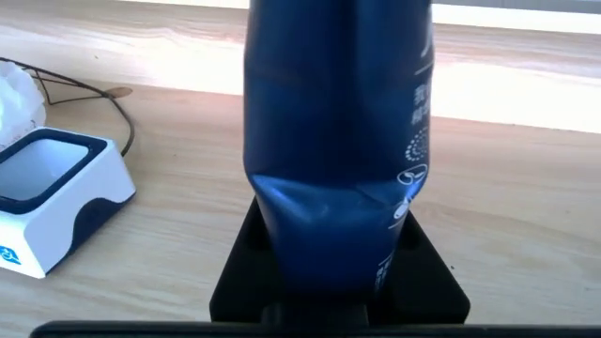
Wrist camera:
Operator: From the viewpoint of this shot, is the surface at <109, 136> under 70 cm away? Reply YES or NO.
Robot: YES.
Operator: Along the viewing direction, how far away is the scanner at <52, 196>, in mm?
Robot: 238 mm.
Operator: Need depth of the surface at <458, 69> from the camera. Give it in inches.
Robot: 17.2 in.
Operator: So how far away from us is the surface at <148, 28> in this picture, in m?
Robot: 0.496 m.
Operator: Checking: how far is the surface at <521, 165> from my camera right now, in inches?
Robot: 15.3 in.
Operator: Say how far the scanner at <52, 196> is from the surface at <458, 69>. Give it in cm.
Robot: 49.4 cm.
